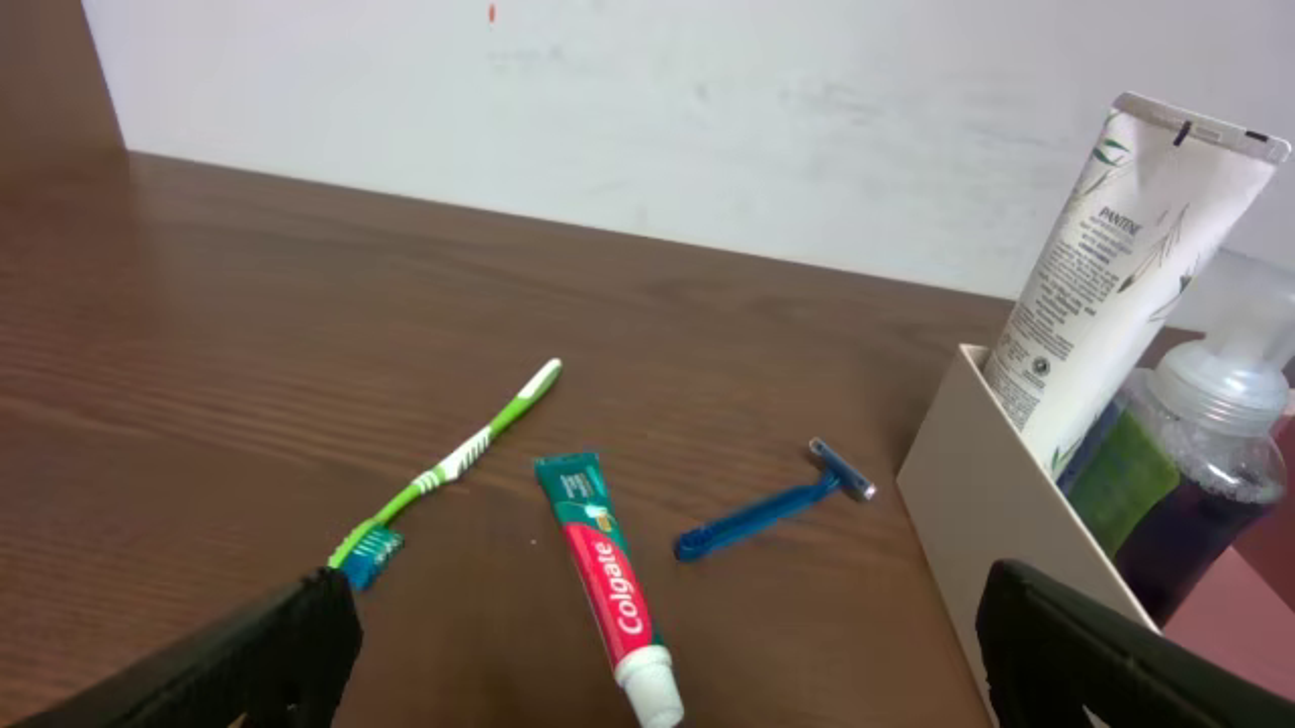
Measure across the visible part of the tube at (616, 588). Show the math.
Physical span ≈ 1.9 cm
Edge pixels: (590, 598), (636, 581)
Span in the image = √((636 - 590)² + (598 - 581)²) = 49 px
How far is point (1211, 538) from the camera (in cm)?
26.0
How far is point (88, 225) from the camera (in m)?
0.488
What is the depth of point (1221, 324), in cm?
25.4
